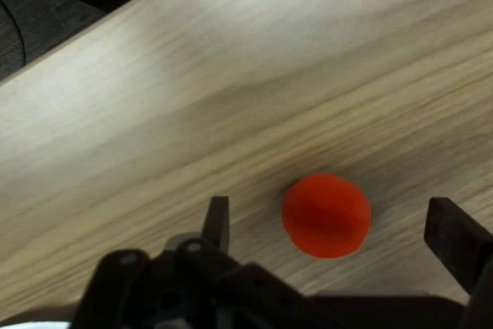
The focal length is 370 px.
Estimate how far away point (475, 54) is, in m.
0.197
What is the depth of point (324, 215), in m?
0.170
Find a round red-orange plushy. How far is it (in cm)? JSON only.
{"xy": [325, 205], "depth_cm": 17.1}
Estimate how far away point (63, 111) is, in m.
0.199
